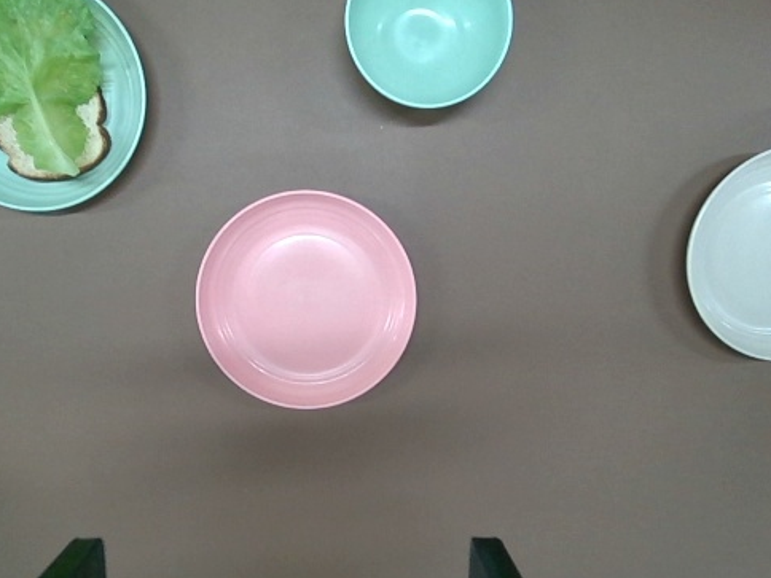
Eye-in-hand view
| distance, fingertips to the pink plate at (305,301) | 41.9 centimeters |
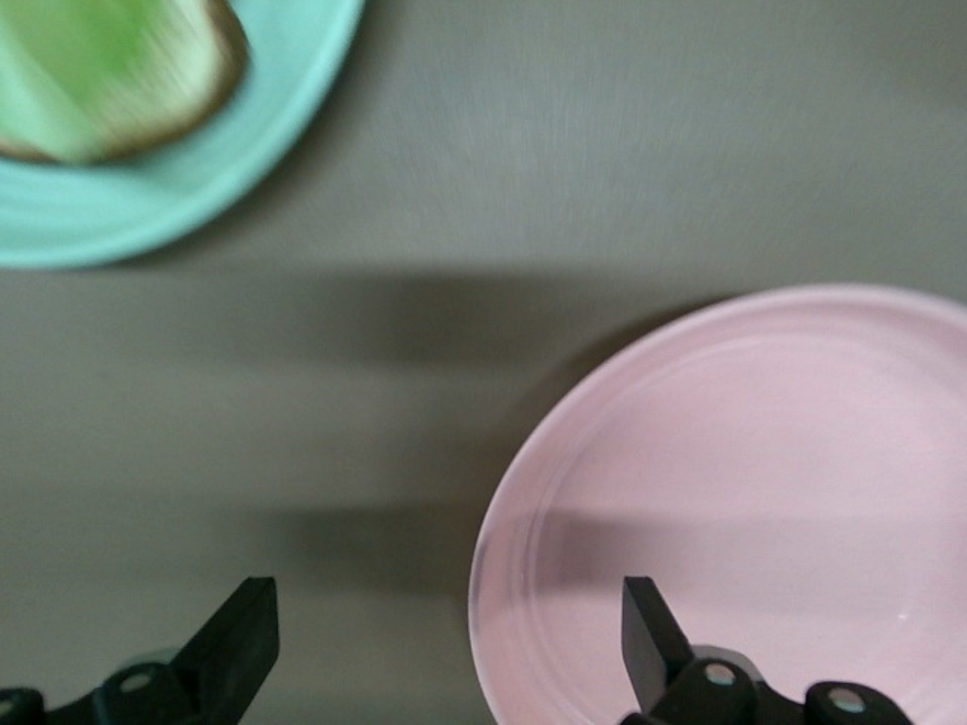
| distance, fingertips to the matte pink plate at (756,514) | 10.5 centimeters |
